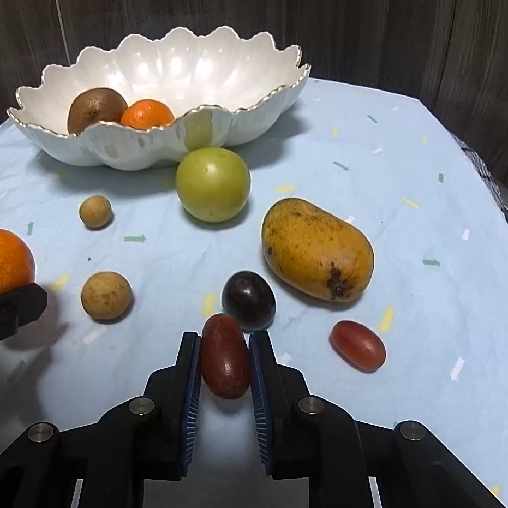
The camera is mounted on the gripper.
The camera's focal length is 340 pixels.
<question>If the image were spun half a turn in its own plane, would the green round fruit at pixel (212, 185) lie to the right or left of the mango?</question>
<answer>Right.</answer>
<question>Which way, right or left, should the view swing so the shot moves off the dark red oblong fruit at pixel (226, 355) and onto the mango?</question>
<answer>Right.</answer>
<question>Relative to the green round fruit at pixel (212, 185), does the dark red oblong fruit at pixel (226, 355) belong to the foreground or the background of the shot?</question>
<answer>The foreground.</answer>
